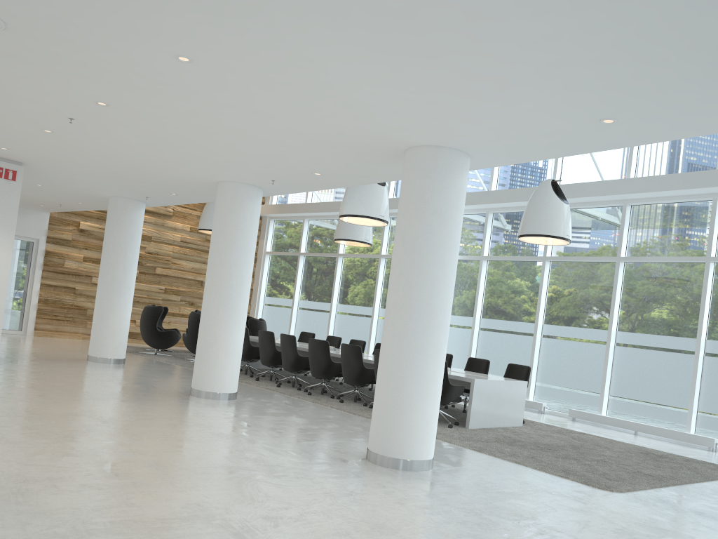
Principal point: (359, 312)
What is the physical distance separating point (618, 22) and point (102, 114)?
5.02m

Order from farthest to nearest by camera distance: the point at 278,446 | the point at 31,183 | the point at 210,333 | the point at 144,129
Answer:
the point at 31,183 → the point at 210,333 → the point at 144,129 → the point at 278,446

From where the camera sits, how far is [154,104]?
5788mm

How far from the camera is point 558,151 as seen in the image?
18.6 ft

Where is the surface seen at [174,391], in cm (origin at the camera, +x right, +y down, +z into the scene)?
(-270, 115, 913)

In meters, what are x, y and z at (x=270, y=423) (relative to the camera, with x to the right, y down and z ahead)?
(-1.06, 1.33, 7.46)

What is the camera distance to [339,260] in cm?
1745

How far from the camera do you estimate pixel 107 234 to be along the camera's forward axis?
1157 cm

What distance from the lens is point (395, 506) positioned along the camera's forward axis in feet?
15.3

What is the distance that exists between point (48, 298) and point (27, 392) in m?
9.06

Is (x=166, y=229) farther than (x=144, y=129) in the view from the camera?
Yes

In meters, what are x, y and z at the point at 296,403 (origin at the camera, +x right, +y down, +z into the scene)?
(-0.95, 1.38, 9.49)

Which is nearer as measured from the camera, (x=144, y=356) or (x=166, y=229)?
(x=144, y=356)

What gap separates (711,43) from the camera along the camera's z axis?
3439 mm

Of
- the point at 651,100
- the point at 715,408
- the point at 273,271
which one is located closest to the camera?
the point at 651,100

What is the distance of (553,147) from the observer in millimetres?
5539

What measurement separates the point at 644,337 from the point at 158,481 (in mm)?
9629

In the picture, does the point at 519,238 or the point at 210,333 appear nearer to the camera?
the point at 210,333

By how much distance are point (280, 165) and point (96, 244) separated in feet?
34.7

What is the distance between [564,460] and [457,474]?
2.10m

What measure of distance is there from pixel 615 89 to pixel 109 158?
21.8ft

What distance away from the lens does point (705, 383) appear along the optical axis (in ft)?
34.5

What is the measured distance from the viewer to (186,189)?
9907 mm
